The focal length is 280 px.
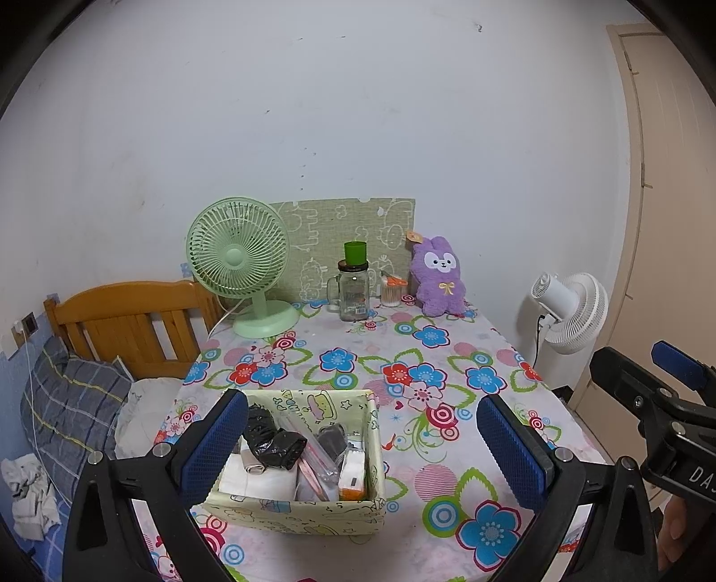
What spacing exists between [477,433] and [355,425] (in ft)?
0.615

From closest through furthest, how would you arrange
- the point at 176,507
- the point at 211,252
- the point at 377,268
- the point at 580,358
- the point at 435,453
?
the point at 176,507, the point at 435,453, the point at 211,252, the point at 377,268, the point at 580,358

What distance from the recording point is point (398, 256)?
770 millimetres

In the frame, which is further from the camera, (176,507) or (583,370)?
(583,370)

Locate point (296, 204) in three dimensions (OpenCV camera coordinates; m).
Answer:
(-0.168, -0.282, 0.668)

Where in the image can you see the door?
[662,215]

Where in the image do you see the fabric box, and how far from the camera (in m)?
[304, 515], 0.198 m

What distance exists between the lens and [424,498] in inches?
10.87

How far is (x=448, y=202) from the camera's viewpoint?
712mm

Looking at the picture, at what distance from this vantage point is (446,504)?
0.867ft

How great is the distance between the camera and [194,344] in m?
0.776

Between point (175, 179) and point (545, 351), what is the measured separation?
1.533 metres

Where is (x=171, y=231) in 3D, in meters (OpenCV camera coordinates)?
(-0.544, -0.233, 0.631)

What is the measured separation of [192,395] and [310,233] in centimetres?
49.4

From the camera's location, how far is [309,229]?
2.307ft

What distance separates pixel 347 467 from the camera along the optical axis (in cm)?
24.4

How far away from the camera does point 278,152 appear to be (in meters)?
0.595

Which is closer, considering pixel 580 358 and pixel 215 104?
pixel 215 104

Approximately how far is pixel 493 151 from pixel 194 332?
3.561 ft
